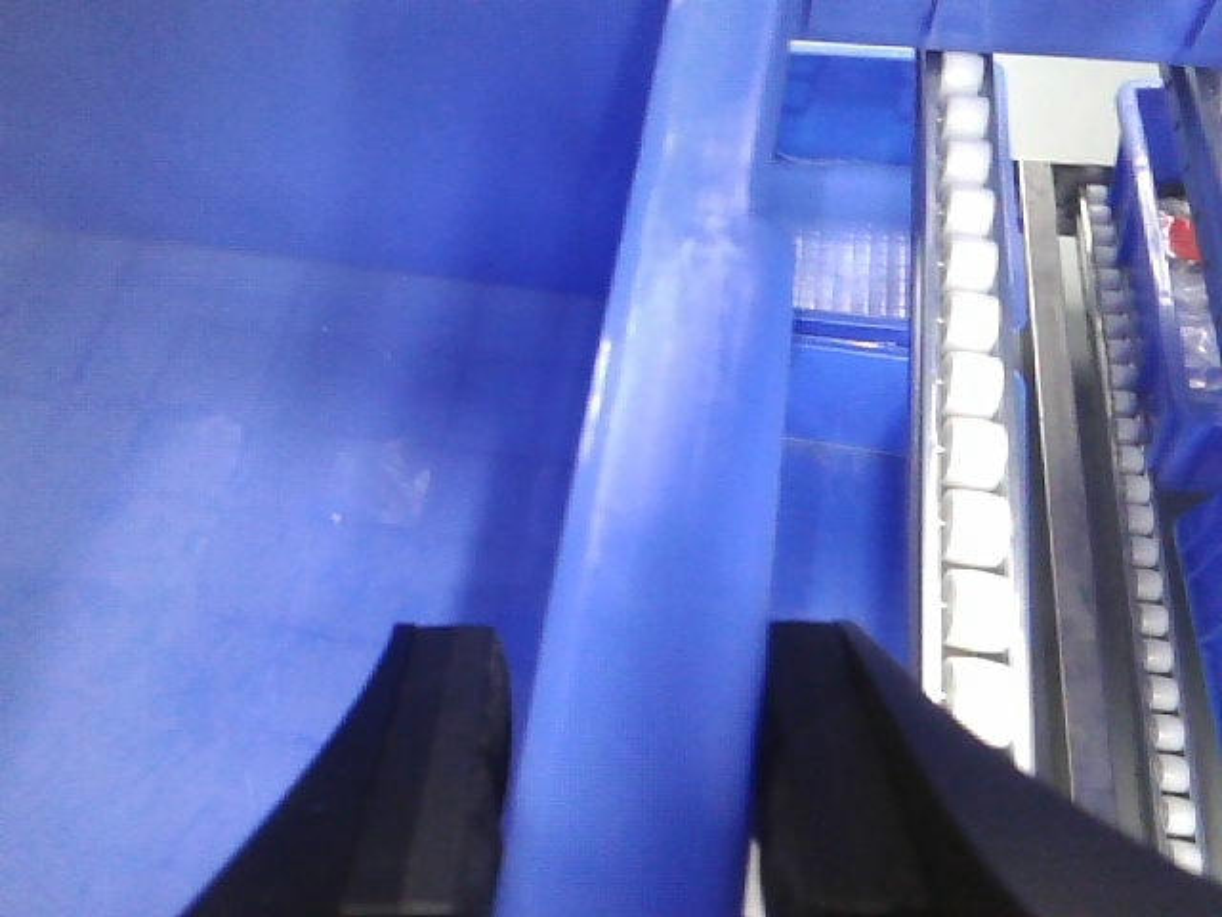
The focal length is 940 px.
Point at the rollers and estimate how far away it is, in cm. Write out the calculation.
Location: (974, 438)
Endpoints: (923, 412), (1012, 408)
Apparent span = √((1012 − 923)² + (412 − 408)²) = 89 px
Real span ≈ 3.8 cm
Depth = focal length × real span / apparent span = 940 × 3.8 / 89 = 40.1 cm
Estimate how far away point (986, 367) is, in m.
0.44
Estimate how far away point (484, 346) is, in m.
0.31
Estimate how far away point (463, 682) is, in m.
0.10
